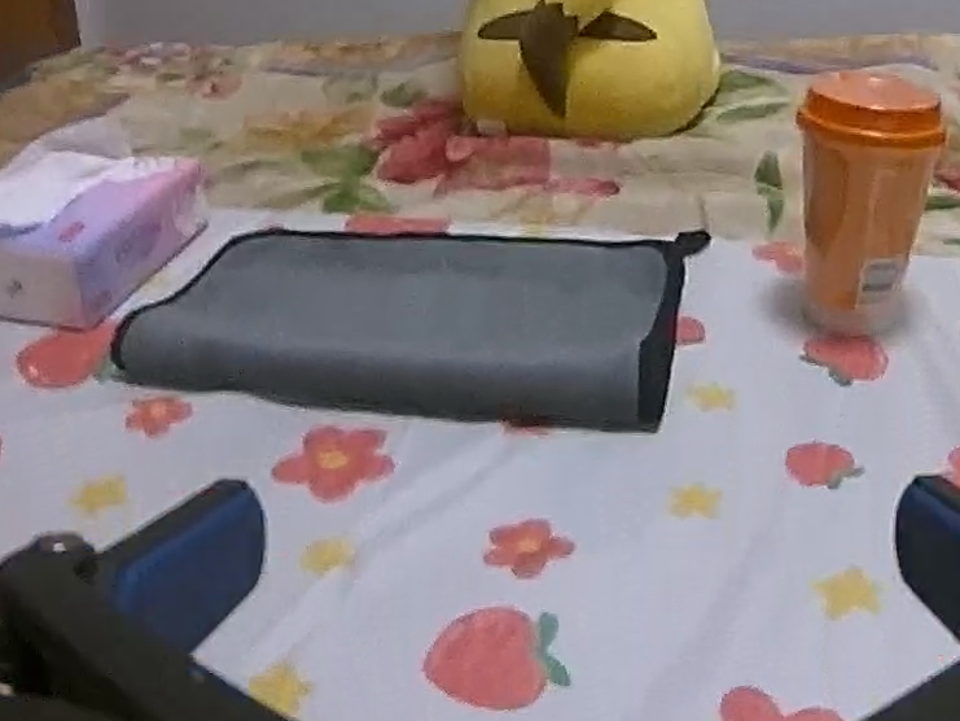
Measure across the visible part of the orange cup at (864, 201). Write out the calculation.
Physical size ≈ 6.5 cm
Edges: (804, 204), (925, 199)
Size in the image = sqrt((925 - 804)^2 + (204 - 199)^2) = 121 px
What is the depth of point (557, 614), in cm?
34.5
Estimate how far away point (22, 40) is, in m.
1.768
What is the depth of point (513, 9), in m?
0.816
